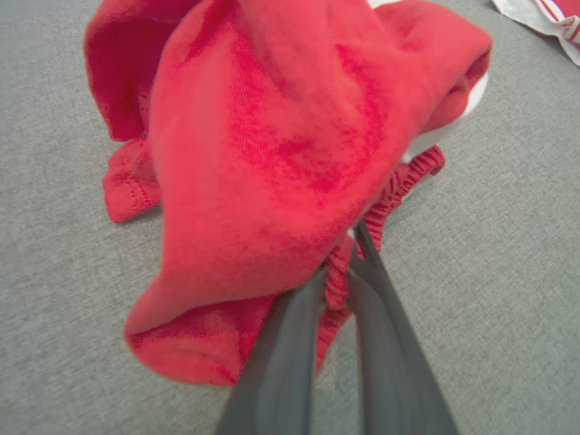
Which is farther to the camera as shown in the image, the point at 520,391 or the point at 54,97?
the point at 54,97

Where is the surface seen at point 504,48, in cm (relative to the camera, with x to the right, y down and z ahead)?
(18.0, -14.3, 22.6)

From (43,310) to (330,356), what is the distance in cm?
10.9

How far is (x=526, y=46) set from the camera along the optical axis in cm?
23.2

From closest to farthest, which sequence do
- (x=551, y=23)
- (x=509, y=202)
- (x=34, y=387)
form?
(x=34, y=387), (x=509, y=202), (x=551, y=23)

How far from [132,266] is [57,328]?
1.26 inches

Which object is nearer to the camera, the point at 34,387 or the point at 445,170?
the point at 34,387

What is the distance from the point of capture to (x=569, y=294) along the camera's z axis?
138mm

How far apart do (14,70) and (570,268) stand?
12.91 inches

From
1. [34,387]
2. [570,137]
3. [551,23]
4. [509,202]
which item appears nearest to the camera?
[34,387]

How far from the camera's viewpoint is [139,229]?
136mm

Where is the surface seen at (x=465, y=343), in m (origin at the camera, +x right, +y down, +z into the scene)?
(0.077, 0.056, 0.126)

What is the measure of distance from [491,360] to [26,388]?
17.9 centimetres

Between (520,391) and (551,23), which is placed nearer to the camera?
(520,391)

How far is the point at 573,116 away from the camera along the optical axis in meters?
0.195

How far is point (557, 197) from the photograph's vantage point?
0.531ft

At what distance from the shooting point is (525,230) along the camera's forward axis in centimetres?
15.1

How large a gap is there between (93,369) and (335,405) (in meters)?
0.088

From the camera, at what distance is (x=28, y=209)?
13.8 centimetres

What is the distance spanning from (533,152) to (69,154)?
26.3 centimetres

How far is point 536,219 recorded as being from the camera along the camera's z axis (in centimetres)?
15.4

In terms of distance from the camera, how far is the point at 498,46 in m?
0.226

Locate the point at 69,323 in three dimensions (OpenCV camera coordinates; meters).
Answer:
(-0.081, 0.039, 0.119)
